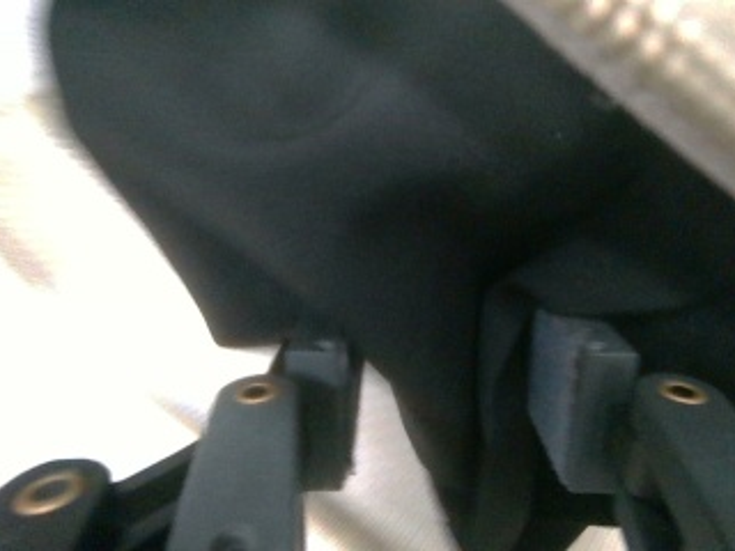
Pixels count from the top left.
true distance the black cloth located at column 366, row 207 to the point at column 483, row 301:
29 millimeters
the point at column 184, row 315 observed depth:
133 millimeters
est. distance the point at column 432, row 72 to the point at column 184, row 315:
88 millimeters
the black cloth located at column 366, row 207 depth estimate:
93 millimeters
